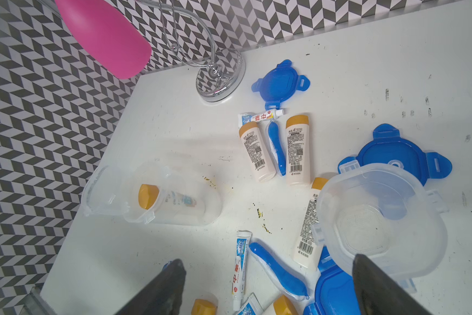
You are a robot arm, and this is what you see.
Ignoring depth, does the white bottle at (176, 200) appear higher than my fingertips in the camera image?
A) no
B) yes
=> B
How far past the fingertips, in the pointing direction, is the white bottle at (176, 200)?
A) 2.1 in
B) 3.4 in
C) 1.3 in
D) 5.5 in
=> D
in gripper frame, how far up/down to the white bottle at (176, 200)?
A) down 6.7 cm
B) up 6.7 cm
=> A
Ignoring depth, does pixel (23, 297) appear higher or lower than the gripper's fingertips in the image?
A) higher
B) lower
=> B
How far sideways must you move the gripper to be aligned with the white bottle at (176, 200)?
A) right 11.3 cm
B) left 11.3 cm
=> B
